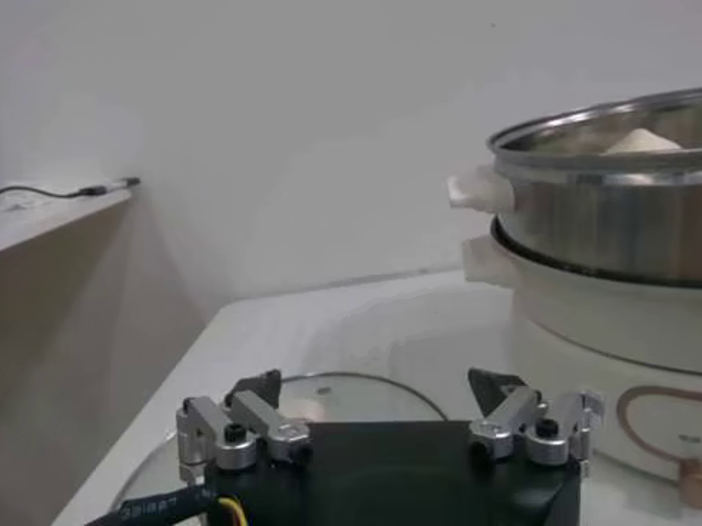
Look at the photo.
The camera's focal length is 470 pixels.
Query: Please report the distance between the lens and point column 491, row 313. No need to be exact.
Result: 22 in
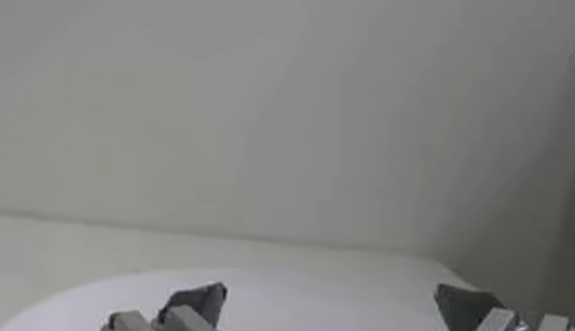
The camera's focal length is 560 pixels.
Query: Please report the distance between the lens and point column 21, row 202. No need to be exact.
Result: 26 in
